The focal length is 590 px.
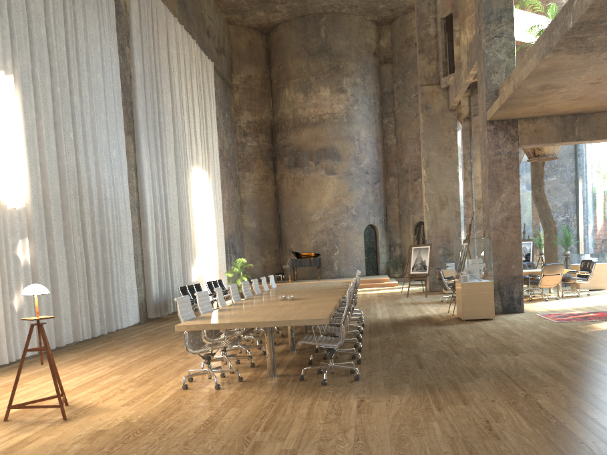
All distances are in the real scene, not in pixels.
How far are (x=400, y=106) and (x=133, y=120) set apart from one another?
15.0 metres

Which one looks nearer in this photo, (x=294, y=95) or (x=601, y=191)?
(x=294, y=95)

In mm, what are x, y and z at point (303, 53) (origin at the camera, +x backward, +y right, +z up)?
(-26109, 14, 7355)

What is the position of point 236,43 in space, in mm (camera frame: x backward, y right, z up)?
(-26731, -2891, 7927)

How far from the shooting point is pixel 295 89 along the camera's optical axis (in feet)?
86.2

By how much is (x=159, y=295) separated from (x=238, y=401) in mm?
9860

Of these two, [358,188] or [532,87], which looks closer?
[532,87]

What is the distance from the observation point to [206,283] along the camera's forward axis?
1662cm

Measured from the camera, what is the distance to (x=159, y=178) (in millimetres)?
15727

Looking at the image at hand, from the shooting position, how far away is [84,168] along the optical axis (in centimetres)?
1160

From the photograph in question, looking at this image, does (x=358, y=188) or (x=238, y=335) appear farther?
(x=358, y=188)

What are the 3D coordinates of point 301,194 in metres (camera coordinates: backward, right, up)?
(-26.06, -0.08, 1.42)

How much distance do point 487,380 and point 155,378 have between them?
12.9ft

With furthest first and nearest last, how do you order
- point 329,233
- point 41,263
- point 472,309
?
point 329,233, point 472,309, point 41,263

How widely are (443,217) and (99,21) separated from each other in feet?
36.5

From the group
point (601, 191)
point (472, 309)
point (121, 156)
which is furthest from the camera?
point (601, 191)

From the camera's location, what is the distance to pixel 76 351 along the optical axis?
9.89 m

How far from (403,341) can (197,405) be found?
13.7 ft

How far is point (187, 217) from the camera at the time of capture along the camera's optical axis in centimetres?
1793

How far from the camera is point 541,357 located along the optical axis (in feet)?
22.9

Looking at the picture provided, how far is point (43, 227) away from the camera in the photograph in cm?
989

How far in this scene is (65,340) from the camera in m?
10.3

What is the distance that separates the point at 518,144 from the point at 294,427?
29.3 ft
